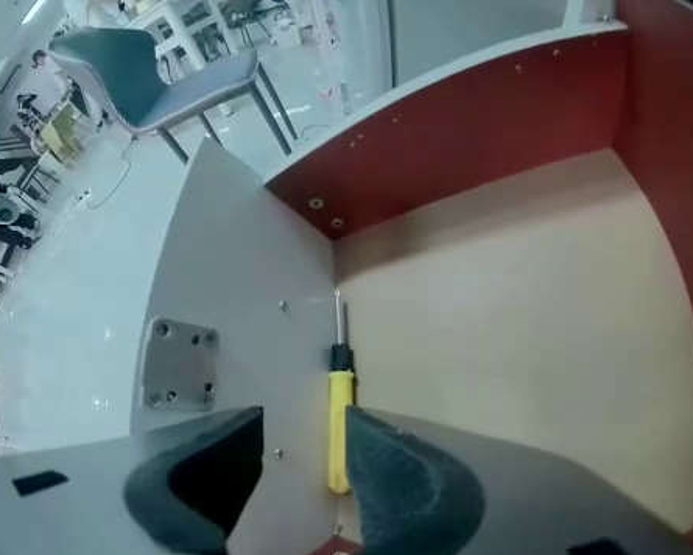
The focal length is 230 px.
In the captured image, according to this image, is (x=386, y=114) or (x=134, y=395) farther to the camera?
(x=386, y=114)

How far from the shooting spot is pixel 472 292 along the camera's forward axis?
15.1 centimetres

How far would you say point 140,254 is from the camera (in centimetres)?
81.1

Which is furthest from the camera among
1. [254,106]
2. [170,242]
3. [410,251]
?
[254,106]

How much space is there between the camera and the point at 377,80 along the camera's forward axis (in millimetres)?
392

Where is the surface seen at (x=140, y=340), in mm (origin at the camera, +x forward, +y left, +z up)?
(68, 79, -24)

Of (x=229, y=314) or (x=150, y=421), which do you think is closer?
(x=150, y=421)

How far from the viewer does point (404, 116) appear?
0.12 metres

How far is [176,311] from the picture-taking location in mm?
86

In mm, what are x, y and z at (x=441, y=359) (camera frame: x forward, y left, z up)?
(149, -64, -53)

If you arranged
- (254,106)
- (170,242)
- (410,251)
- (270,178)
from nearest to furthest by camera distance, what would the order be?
(170,242)
(270,178)
(410,251)
(254,106)

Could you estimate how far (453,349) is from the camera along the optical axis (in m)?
0.15

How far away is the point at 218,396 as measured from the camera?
8.9cm

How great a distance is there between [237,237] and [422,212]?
0.14m

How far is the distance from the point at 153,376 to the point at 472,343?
0.17 metres

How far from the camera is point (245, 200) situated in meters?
0.14

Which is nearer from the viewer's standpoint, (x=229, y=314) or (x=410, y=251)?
(x=229, y=314)

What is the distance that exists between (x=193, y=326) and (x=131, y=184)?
1736 mm

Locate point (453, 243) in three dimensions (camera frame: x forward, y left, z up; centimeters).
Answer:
(16.7, -7.8, 2.5)

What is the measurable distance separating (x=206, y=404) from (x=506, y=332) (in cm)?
17.0

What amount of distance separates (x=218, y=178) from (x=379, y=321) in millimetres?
151

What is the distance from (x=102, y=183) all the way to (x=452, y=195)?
232.2 cm

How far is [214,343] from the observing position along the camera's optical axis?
3.73 inches
